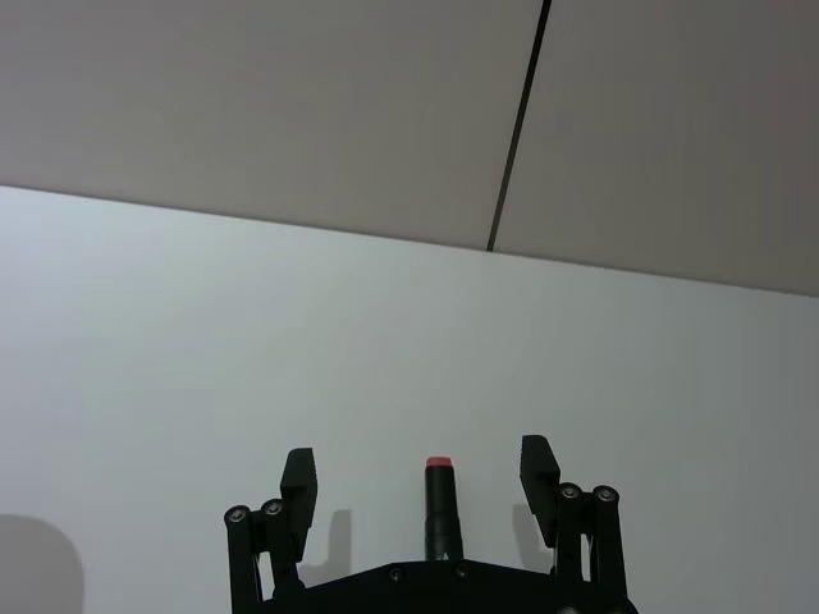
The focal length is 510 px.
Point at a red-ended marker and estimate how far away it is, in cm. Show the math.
Location: (438, 505)
Endpoints: (425, 509), (457, 509)
Apparent size = 457 - 425 = 32 px
True size ≈ 1.3 cm
Distance from the camera = focal length × true size / apparent size = 510 × 1.3 / 32 = 20.7 cm
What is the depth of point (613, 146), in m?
0.290
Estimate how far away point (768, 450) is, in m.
0.271
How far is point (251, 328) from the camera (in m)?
0.311
